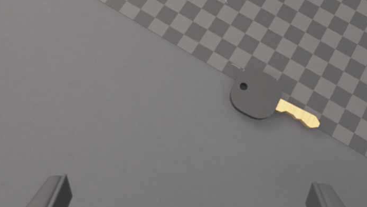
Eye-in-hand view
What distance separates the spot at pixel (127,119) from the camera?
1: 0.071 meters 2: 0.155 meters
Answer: 2: 0.155 meters
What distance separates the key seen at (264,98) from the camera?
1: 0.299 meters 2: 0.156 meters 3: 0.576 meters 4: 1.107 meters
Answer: 2: 0.156 meters
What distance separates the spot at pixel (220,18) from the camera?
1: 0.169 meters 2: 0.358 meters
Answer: 1: 0.169 meters
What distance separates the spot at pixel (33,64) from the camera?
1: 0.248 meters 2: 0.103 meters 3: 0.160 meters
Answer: 3: 0.160 meters
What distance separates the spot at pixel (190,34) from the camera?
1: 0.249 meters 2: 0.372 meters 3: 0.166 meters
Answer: 3: 0.166 meters
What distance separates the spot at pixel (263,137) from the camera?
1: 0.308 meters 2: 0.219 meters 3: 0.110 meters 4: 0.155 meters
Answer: 4: 0.155 meters
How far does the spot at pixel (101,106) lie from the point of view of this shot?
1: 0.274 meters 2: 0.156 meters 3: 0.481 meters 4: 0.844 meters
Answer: 2: 0.156 meters
